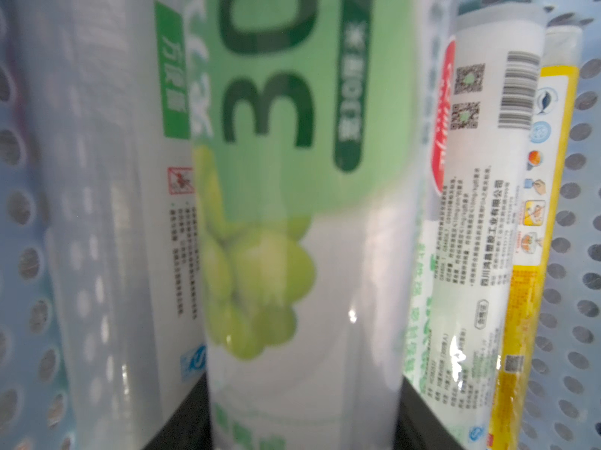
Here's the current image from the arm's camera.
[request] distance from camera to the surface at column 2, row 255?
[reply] 0.065 m
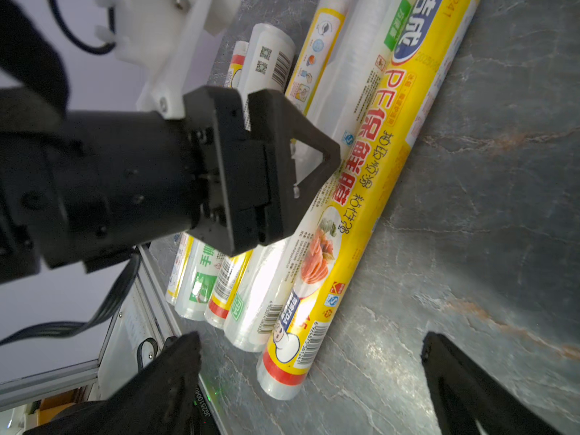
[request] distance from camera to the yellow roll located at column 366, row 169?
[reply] 0.159 m
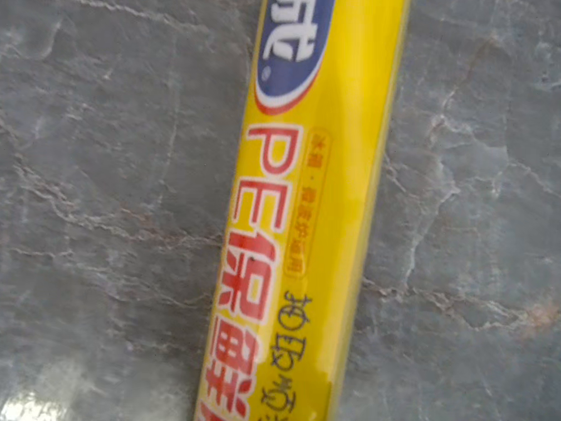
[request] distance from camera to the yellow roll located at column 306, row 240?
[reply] 0.091 m
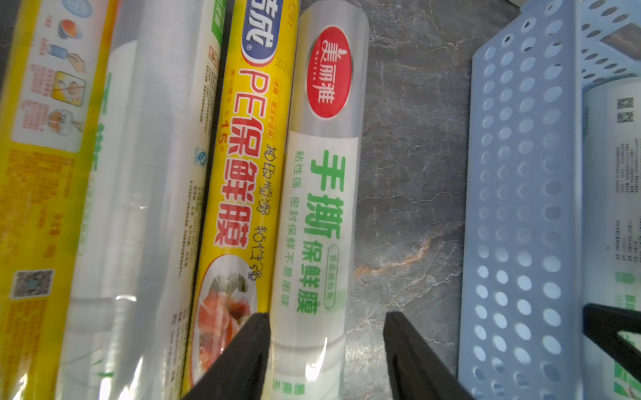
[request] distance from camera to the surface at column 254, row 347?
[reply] 0.073 m
